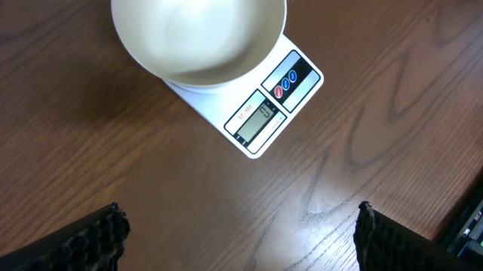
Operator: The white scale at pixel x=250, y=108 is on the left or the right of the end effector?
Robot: Right.
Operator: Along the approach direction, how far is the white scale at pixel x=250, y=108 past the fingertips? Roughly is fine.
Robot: 9 in.
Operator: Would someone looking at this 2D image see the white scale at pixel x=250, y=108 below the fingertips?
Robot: No.
